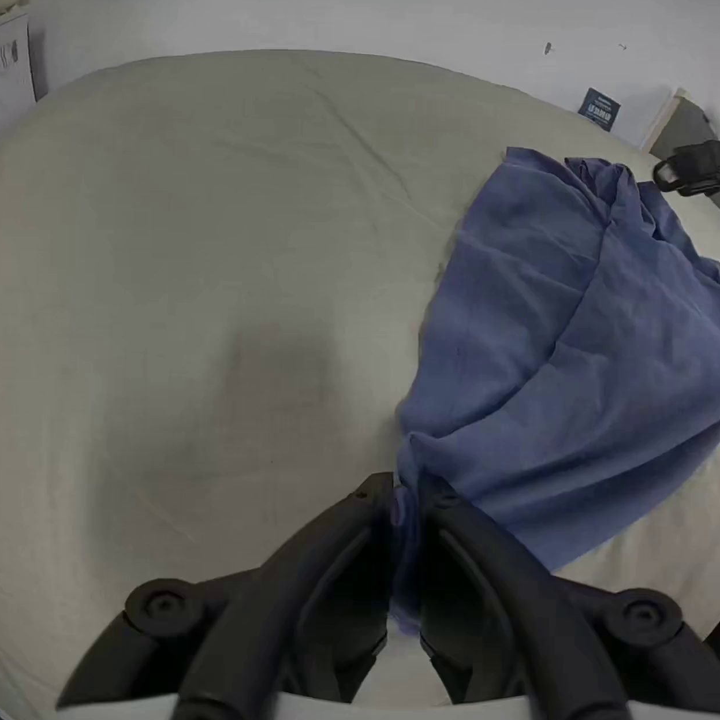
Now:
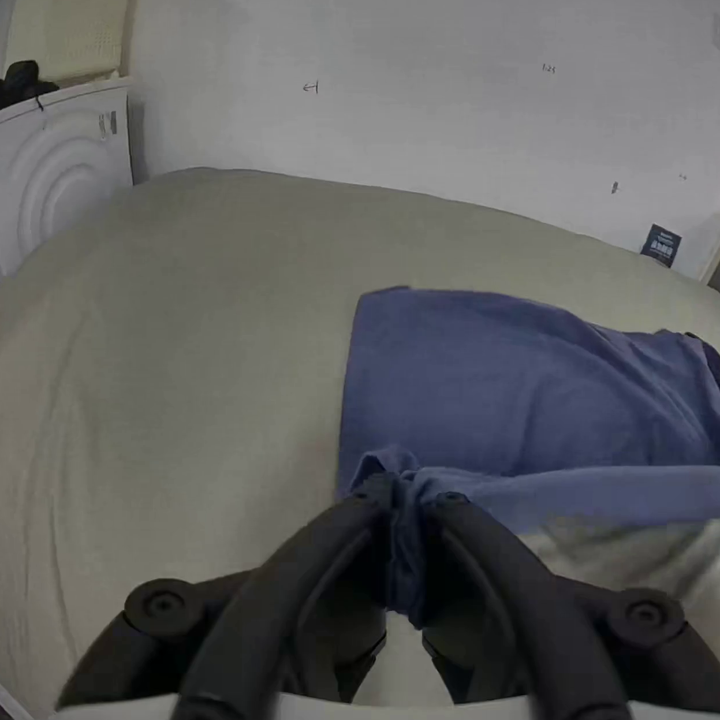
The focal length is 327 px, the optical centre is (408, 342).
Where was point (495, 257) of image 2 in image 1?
[414, 85]
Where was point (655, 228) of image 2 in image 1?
[592, 92]
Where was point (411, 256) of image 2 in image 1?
[321, 81]
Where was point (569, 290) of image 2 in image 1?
[496, 113]
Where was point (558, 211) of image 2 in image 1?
[486, 67]
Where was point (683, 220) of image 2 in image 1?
[624, 89]
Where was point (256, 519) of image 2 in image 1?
[119, 288]
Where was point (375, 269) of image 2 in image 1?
[280, 89]
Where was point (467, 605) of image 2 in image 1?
on the gripper
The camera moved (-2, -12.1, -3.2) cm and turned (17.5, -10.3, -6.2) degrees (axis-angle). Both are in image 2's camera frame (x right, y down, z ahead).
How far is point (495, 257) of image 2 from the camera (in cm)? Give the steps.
Same point in image 1: (414, 85)
Lens distortion: too large to triangulate
Estimated depth ≈ 58.4 cm
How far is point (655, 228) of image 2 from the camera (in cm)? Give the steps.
Same point in image 1: (592, 92)
Lens distortion: too large to triangulate
Estimated depth ≈ 93.2 cm
